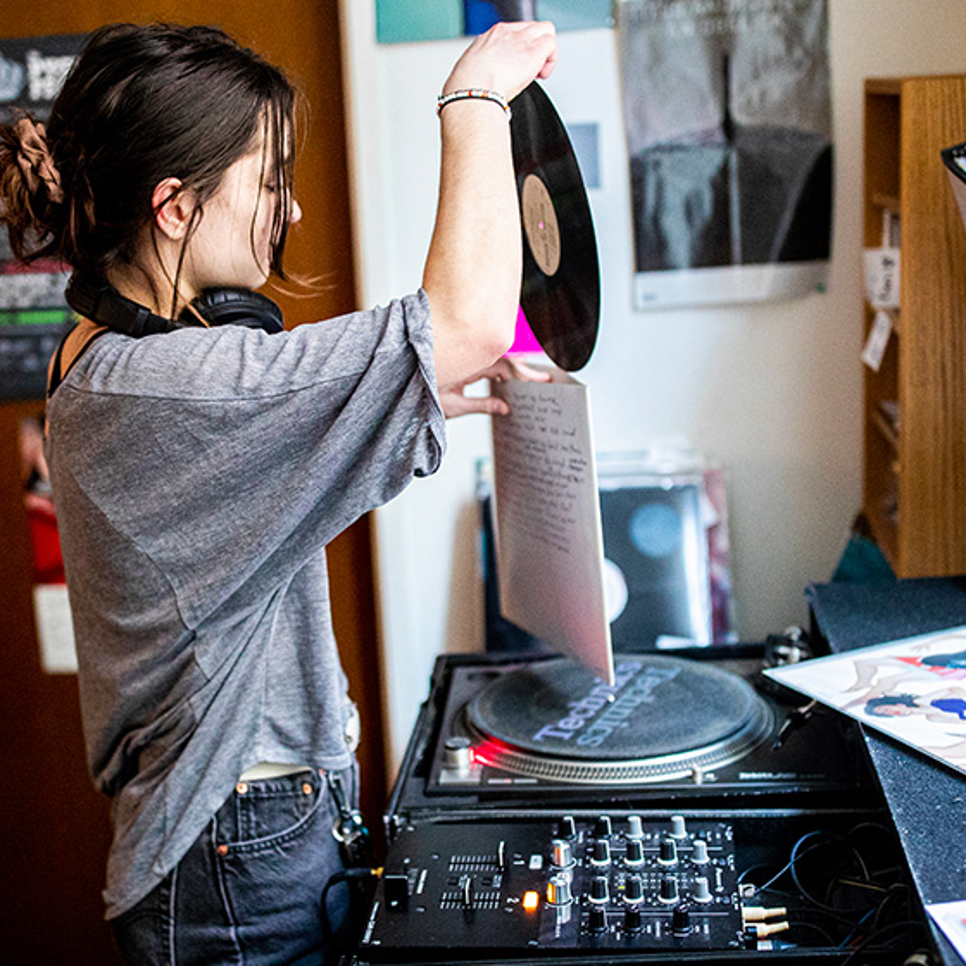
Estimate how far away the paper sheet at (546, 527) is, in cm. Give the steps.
Edges: (556, 370), (584, 666)
Physical span ~ 29.4 cm
Apparent span = sqrt((584 - 556)**2 + (666 - 370)**2) = 297 px
Focal length ~ 1370 px
Distance = focal length * physical span / apparent span = 1370 * 29.4 / 297 = 135.6 cm
